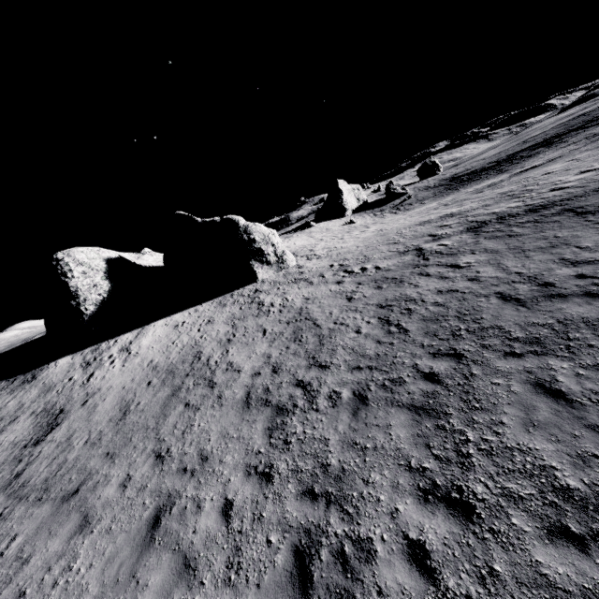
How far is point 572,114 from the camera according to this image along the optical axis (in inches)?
2429

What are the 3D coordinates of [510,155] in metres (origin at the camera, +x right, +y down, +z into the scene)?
(34.57, -23.53, 49.06)

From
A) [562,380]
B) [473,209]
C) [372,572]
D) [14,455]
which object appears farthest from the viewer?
[473,209]

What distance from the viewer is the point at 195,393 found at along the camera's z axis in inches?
472

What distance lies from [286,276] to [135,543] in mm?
18545

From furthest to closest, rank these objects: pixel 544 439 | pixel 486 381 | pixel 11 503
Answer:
pixel 11 503
pixel 486 381
pixel 544 439

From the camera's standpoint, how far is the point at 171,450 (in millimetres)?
9344

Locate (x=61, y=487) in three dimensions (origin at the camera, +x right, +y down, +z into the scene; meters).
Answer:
(-7.70, 6.06, 9.68)

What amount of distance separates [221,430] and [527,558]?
764 centimetres

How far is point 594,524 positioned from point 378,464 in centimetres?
321

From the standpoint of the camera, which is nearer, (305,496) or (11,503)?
(305,496)

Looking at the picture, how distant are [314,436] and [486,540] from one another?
13.2 ft

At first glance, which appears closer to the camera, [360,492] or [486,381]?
[360,492]

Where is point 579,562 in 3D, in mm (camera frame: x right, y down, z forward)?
(3568, 3342, 3812)

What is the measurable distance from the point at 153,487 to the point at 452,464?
7.65 m

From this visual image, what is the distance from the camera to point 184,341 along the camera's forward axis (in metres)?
17.8

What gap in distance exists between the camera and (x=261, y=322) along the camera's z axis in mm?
16453

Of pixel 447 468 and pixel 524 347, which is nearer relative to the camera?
pixel 447 468

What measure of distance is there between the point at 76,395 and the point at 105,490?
9299 mm

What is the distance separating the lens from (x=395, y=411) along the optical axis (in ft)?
24.0

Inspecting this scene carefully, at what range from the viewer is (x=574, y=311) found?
7852 millimetres

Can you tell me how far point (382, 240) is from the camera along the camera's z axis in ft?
80.2

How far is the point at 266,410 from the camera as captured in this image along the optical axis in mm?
9375
